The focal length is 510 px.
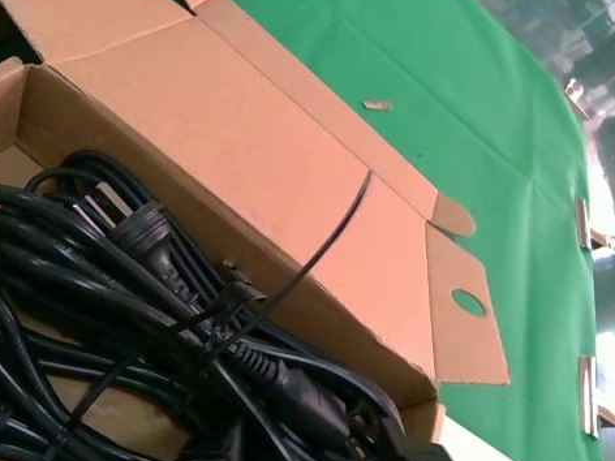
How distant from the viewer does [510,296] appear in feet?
1.434

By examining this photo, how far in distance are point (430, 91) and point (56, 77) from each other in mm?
388

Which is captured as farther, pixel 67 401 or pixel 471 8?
pixel 471 8

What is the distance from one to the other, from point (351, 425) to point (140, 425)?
3.60 inches

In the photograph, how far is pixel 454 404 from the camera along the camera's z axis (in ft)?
1.126

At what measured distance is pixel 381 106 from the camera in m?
0.452

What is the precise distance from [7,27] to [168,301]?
17.4 centimetres

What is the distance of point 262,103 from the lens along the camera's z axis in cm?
33.1

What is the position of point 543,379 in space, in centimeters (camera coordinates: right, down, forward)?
(19.0, 12.0, 41.5)

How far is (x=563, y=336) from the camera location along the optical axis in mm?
459

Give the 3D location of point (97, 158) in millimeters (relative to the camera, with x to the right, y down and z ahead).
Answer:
(-93, -32, 221)

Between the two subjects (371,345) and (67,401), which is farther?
(371,345)

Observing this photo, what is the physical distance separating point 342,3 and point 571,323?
0.370 meters

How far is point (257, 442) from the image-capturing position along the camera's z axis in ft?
0.659

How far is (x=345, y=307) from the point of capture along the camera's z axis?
0.807ft

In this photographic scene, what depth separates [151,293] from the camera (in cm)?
19.3

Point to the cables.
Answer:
(128,304)

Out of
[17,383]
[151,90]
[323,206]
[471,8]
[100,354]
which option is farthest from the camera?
[471,8]
